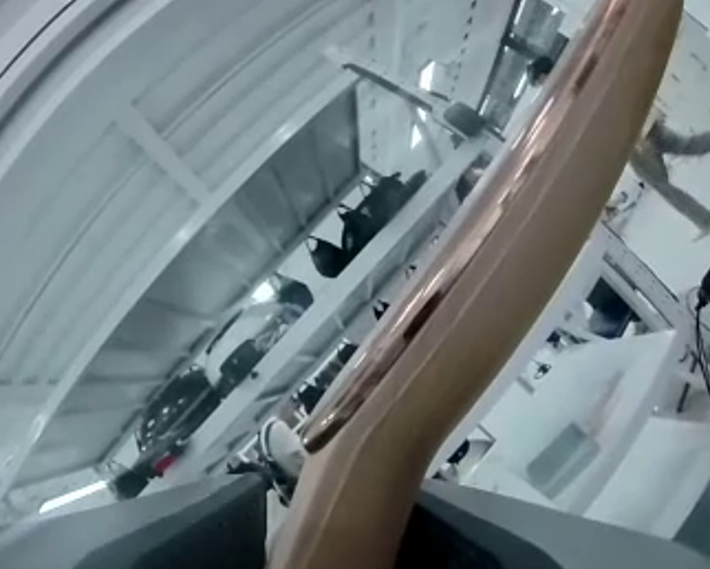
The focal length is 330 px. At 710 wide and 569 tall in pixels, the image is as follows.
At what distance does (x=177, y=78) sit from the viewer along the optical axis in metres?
1.477

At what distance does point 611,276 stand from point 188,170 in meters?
2.260

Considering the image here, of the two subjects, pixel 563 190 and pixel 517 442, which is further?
pixel 517 442

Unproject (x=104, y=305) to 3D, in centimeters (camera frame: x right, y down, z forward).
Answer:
(-180.5, 12.9, 204.1)

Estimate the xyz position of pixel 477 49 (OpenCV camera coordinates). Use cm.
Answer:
(157.8, -298.6, 371.0)

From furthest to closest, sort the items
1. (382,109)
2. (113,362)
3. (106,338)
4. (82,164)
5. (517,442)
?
(382,109) → (82,164) → (517,442) → (113,362) → (106,338)

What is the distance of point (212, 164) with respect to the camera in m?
2.111

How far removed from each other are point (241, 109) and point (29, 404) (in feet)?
8.267

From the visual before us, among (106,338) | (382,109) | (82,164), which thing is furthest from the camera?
(382,109)

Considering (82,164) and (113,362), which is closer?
(113,362)

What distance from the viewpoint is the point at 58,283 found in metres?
1.590

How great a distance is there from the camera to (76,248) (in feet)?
5.169

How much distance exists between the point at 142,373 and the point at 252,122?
1802mm

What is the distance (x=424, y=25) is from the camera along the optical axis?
281.0 cm

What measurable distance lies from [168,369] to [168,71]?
148.0 cm

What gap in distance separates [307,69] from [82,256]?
6.481 feet

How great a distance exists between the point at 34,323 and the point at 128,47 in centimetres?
172.1

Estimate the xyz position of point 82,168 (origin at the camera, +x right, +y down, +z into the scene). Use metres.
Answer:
(-1.357, -0.612, 1.344)

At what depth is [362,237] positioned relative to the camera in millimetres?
1040

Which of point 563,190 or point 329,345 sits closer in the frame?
point 563,190

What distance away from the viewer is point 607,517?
2.007 ft

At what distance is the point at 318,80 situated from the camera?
236.9 cm

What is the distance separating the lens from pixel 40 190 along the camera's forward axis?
1.031m
